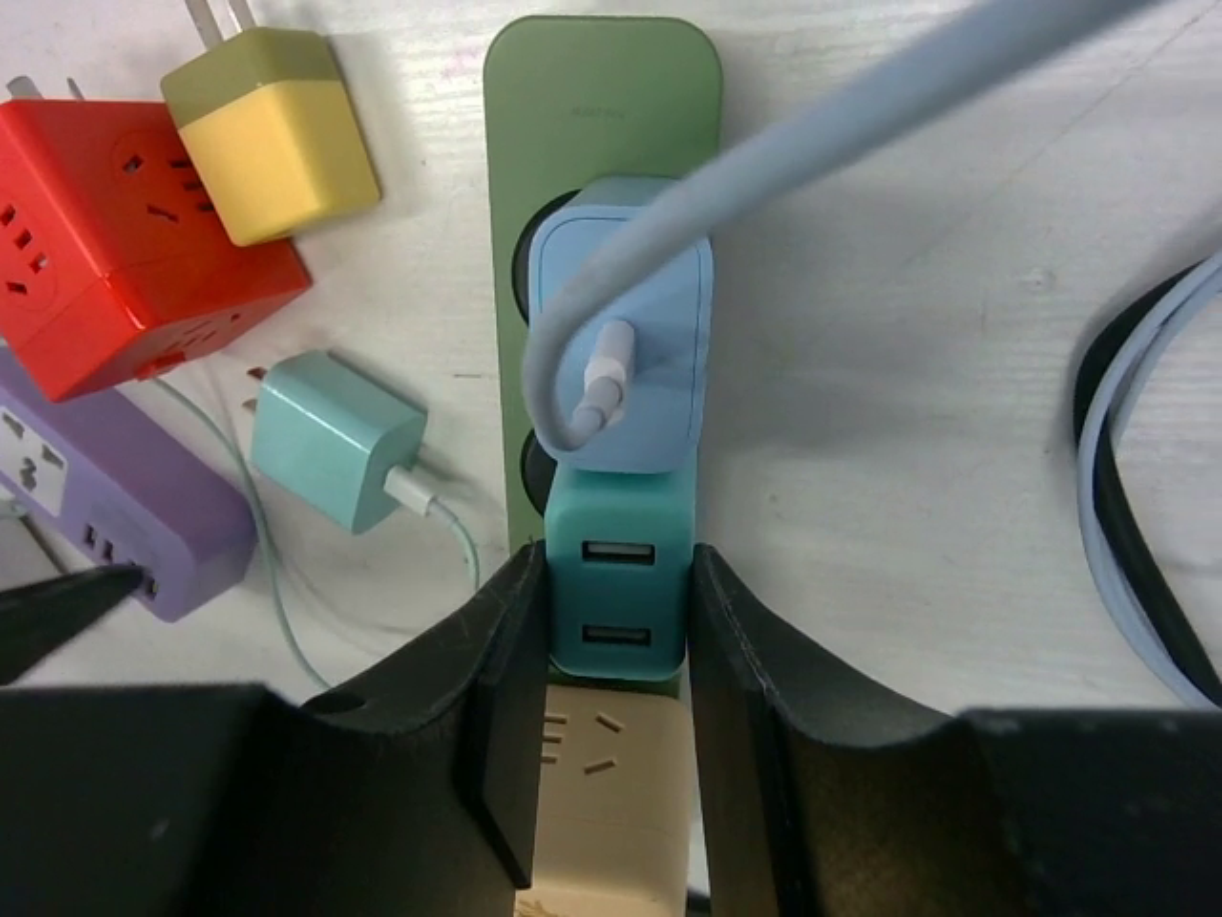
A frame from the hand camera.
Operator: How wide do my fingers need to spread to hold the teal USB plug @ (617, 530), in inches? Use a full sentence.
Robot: The width of the teal USB plug @ (617, 530) is 1.0 inches.
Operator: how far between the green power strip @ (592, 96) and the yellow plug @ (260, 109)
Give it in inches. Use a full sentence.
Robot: The green power strip @ (592, 96) and the yellow plug @ (260, 109) sit about 3.8 inches from each other.
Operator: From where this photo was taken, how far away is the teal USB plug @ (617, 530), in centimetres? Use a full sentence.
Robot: The teal USB plug @ (617, 530) sits 12.7 centimetres from the camera.
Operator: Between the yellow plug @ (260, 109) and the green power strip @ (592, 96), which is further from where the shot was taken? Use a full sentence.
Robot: Ranking the green power strip @ (592, 96) and the yellow plug @ (260, 109) by depth, the farther comes out as the yellow plug.
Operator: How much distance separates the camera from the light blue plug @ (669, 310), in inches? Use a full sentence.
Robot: From the viewpoint of this photo, the light blue plug @ (669, 310) is 4.6 inches away.
